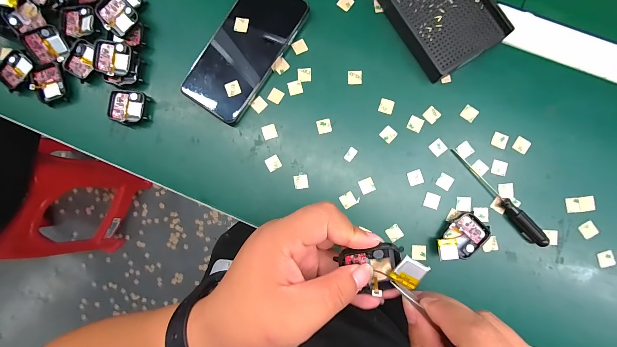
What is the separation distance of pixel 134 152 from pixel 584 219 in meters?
0.510

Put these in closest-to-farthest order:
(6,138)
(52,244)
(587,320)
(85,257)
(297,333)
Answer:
(297,333), (587,320), (6,138), (52,244), (85,257)

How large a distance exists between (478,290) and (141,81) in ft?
1.465

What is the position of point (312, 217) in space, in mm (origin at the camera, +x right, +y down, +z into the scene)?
(3, 28, 177)

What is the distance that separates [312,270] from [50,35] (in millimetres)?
396

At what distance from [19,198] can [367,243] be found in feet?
2.717

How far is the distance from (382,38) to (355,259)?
253 mm

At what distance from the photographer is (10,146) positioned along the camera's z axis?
0.620 m

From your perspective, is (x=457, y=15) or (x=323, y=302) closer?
(x=323, y=302)

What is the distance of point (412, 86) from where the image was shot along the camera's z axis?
317 mm

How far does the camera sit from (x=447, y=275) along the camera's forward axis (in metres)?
0.302

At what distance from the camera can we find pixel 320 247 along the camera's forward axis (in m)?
0.209

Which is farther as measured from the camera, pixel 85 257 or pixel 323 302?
pixel 85 257

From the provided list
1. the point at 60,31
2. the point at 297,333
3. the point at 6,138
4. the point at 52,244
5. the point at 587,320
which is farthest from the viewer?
the point at 52,244

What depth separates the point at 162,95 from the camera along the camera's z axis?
33.7 centimetres

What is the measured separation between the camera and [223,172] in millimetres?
321

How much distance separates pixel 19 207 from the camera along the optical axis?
64.1cm

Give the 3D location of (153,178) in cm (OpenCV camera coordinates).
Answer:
(-18.3, 0.6, 33.1)

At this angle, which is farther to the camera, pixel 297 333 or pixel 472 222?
pixel 472 222

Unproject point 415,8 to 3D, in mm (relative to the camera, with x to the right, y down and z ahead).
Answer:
(118, -182, 308)

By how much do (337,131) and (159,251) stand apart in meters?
0.981

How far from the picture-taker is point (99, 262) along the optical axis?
103.4 centimetres

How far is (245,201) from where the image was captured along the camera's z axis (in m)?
0.317
